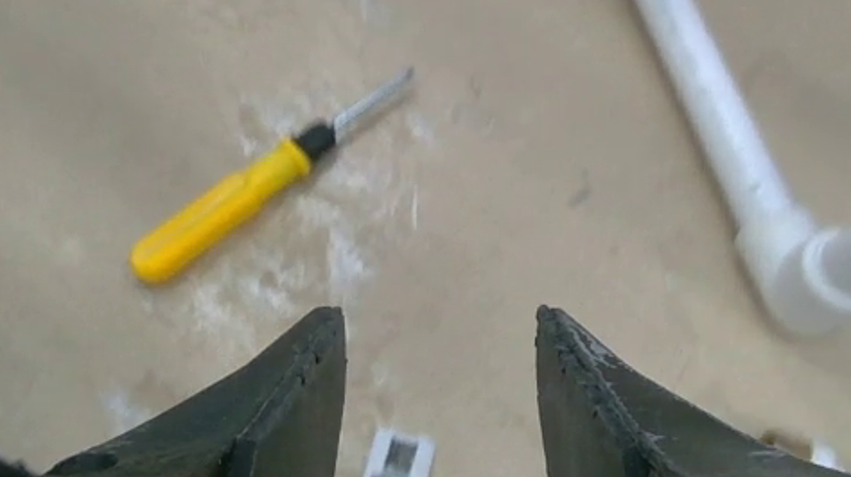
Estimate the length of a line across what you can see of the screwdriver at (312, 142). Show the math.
True span ≈ 14.9 cm
Endpoints: (136, 273), (412, 69)
Span in pixels = sqrt((412 - 136)^2 + (273 - 69)^2) = 343 px
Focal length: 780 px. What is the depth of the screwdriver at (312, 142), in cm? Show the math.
Depth = focal length * true span / span in pixels = 780 * 14.9 / 343 = 33.9 cm
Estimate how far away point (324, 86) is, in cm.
36.2
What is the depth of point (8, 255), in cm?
31.8
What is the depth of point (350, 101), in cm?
36.1
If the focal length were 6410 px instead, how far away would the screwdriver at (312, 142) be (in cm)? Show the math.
Depth = focal length * true span / span in pixels = 6410 * 14.9 / 343 = 278.5 cm
